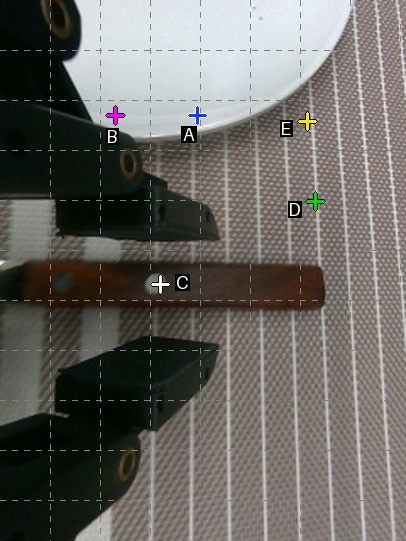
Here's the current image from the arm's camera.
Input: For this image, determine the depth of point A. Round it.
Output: 12 cm
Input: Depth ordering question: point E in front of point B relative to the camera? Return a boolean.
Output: false
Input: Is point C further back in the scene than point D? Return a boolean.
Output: false
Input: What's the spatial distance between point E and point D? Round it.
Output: 3 cm
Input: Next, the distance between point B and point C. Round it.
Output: 6 cm
